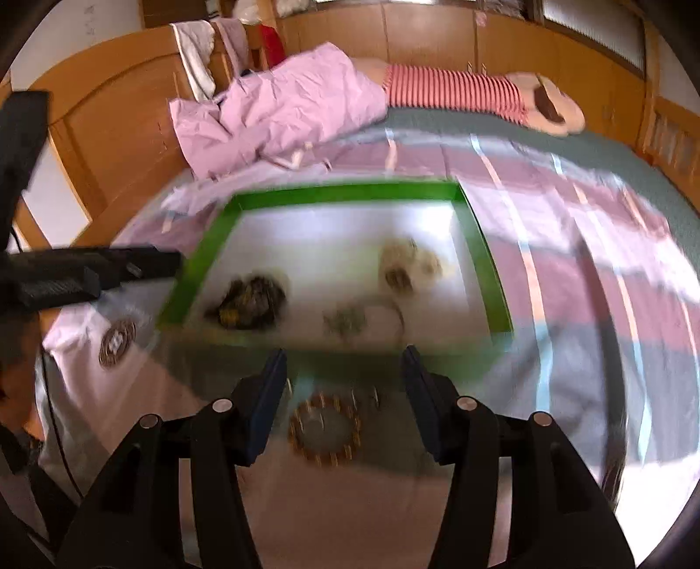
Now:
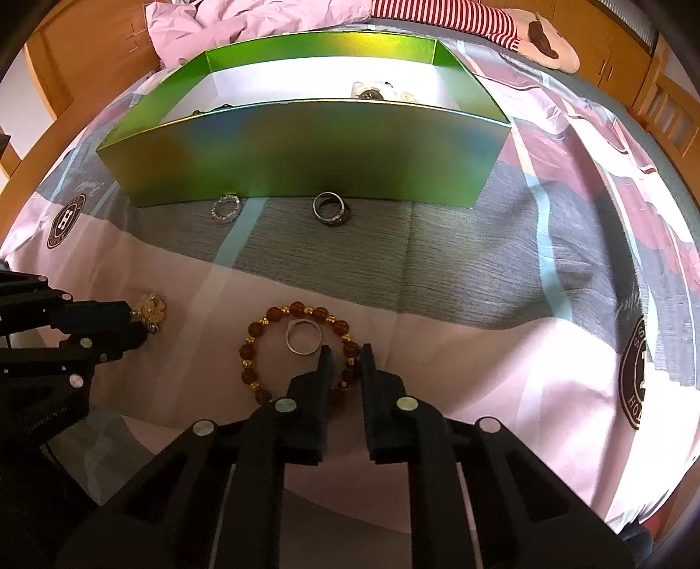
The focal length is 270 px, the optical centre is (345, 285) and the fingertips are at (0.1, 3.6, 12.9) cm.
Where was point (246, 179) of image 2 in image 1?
[296, 369]
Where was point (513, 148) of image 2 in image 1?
[527, 291]
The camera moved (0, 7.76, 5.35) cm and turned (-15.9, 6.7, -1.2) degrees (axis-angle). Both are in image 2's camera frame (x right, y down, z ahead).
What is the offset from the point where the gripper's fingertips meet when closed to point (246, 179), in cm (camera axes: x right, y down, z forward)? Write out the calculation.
Match in image 1: (296, 369)
Lens distortion: too large to triangulate
Depth ≈ 15.6 cm
Right of the camera ≈ -6.4 cm
Down from the camera ≈ -6.8 cm
Offset = (right, down, depth) - fingertips = (-6.4, -6.8, 15.6) - (0.1, 3.6, 12.9) = (-6.5, -10.4, 2.7) cm
Between the fingers? no
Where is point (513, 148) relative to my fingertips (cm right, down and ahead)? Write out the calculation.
Match in image 1: (527, 291)
Lens distortion: too large to triangulate
Depth ≈ 20.3 cm
Right of the camera ≈ 16.7 cm
Down from the camera ≈ -13.6 cm
Offset = (right, down, depth) - fingertips = (16.7, -13.6, 20.3) - (0.1, 3.6, 12.9) = (16.6, -17.2, 7.4) cm
Between the fingers? no
